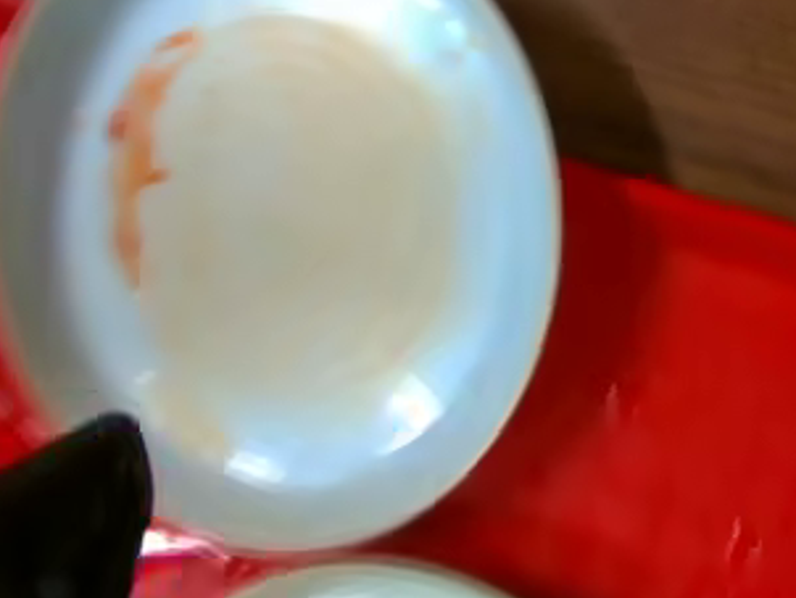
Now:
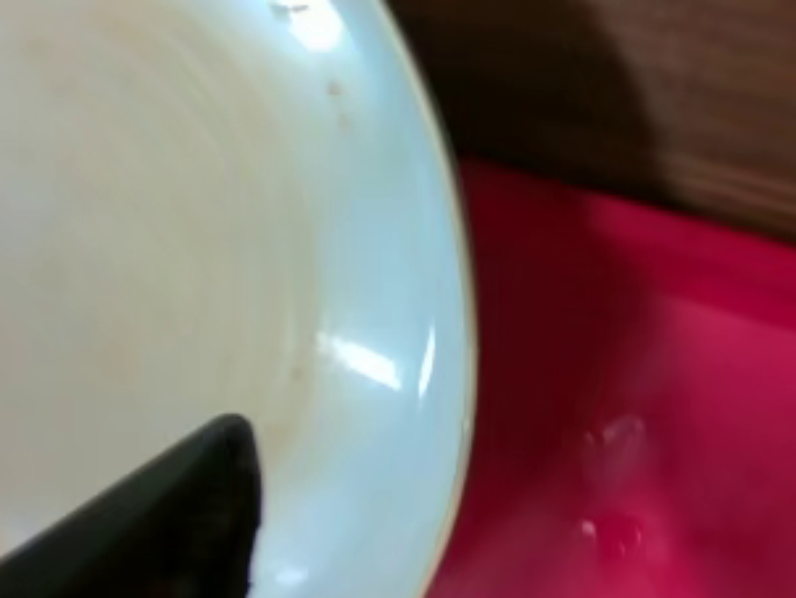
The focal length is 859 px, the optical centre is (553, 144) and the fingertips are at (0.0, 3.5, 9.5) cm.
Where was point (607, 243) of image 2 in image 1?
[635, 208]
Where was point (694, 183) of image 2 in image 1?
[689, 175]
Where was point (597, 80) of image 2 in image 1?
[630, 111]
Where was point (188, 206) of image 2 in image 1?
[369, 175]
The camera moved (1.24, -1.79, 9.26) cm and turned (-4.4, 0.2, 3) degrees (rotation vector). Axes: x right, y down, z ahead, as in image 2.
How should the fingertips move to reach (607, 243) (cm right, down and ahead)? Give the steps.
In image 1: (635, 208)
Lens distortion: small
With the camera's turn undone = (635, 208) rotated by (4.4, -0.2, -3) degrees = (633, 138)
Disparity in y = 138 - 243 = -105 px
Pixels from centre = 138 - 144 = -6 px
Depth = (focal length * move down - pixels from centre * move ahead) / disparity = (859 * (-1.79) - (-6) * 9.26) / (-105) = (-1537.61 - (-55.56)) / (-105) = -1482.05 / (-105) = 14.1 cm
Right of the camera = (x - centre x) * depth / focal length = (607 - 553) * 14.1 / 859 = 0.9 cm
Down from the camera = (y - centre y) * depth / focal length = (243 - 144) * 14.1 / 859 = 1.6 cm
Offset = (right, down, depth) - fingertips = (0.9, 1.6, 14.1) - (0.0, 3.5, 9.5) = (0.9, -1.9, 4.6) cm
Between the fingers? no
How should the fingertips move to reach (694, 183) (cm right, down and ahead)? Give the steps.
In image 1: (689, 175)
Lens distortion: small
With the camera's turn undone = (689, 175) rotated by (4.4, -0.2, -3) degrees = (686, 102)
Disparity in y = 102 - 183 = -81 px
Pixels from centre = 102 - 144 = -42 px
Depth = (focal length * move down - pixels from centre * move ahead) / disparity = (859 * (-1.79) - (-42) * 9.26) / (-81) = (-1537.61 - (-388.92)) / (-81) = -1148.69 / (-81) = 14.2 cm
Right of the camera = (x - centre x) * depth / focal length = (694 - 553) * 14.2 / 859 = 2.3 cm
Down from the camera = (y - centre y) * depth / focal length = (183 - 144) * 14.2 / 859 = 0.6 cm
Offset = (right, down, depth) - fingertips = (2.3, 0.6, 14.2) - (0.0, 3.5, 9.5) = (2.3, -2.9, 4.7) cm
Between the fingers? no
